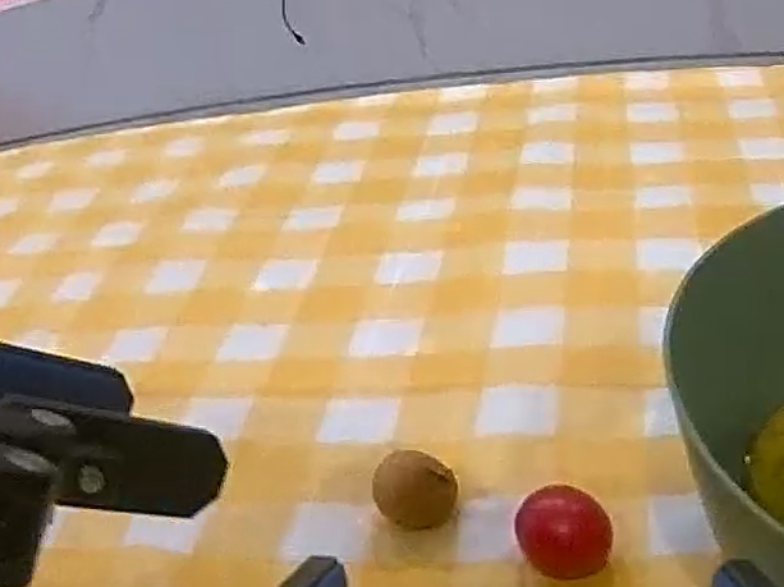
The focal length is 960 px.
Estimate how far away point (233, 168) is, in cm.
57.6
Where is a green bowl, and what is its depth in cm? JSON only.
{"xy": [705, 271], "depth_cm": 28.4}
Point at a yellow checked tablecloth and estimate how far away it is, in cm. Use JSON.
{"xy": [416, 257], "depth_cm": 46.3}
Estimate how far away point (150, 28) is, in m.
1.749
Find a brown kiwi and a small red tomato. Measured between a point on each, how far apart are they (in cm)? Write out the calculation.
Brown kiwi: at (416, 489), depth ~ 31.1 cm
Small red tomato: at (564, 532), depth ~ 28.8 cm
Gap in the image plane ~ 4.9 cm
Depth gap = 31.1 - 28.8 = 2.3 cm
Total distance = sqrt(gap in the image plane**2 + depth gap**2) = sqrt(4.9**2 + 2.3**2) = 5.4 cm
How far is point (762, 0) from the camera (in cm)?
171.7
